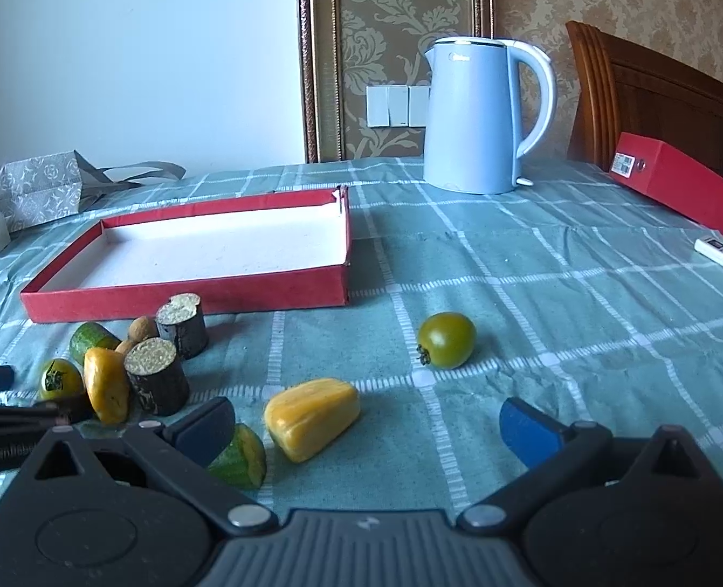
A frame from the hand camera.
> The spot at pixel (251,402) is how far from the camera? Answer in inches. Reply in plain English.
I'd say 8.6 in.
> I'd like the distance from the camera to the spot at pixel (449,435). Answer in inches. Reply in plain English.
Approximately 7.8 in.
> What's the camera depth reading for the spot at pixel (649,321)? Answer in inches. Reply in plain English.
Estimated at 10.7 in.
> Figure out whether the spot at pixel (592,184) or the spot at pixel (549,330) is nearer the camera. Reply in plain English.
The nearer one is the spot at pixel (549,330).
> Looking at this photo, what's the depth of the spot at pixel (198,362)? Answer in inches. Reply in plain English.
Around 10.0 in.
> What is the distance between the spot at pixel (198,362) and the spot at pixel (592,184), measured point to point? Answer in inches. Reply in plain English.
Somewhere around 27.2 in.
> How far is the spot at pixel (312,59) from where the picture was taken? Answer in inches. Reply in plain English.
27.2 in or so.
